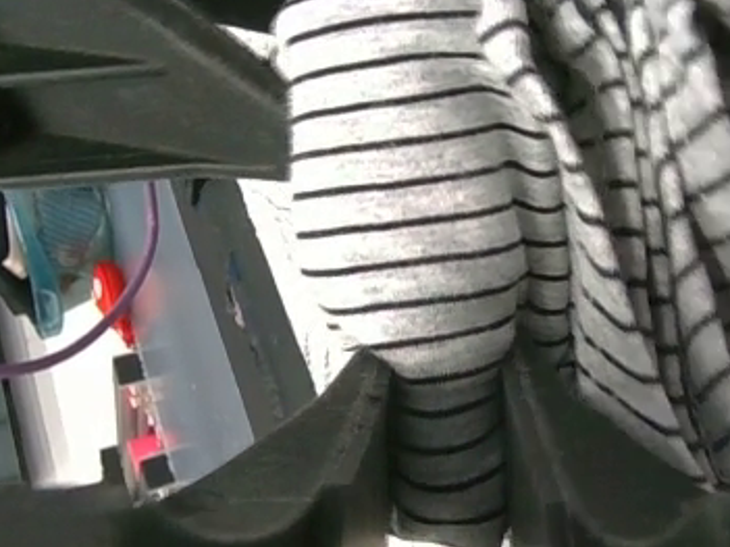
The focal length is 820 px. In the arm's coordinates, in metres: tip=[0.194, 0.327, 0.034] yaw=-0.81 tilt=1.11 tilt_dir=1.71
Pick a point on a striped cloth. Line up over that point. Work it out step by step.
Striped cloth: at (581, 146)
Spot straight below the gripper: (552, 323)
Offset right in the image ≈ 0.032 m
Offset up in the image ≈ 0.043 m
Image right, in the arm's axes = (cos(yaw), sin(yaw)) = (cos(-0.81), sin(-0.81)) = (0.689, -0.724)
Image up, in the arm's axes = (-sin(yaw), cos(yaw)) = (0.724, 0.689)
Move = offset right × image right + offset up × image up = 0.032 × (0.689, -0.724) + 0.043 × (0.724, 0.689) = (0.053, 0.006) m
New position = tip + move = (0.194, 0.327) + (0.053, 0.006) = (0.247, 0.333) m
Distance to move = √(0.053² + 0.006²) = 0.053 m
Lined up before moving (within 0.02 m)? 0.053 ≥ 0.02, so no
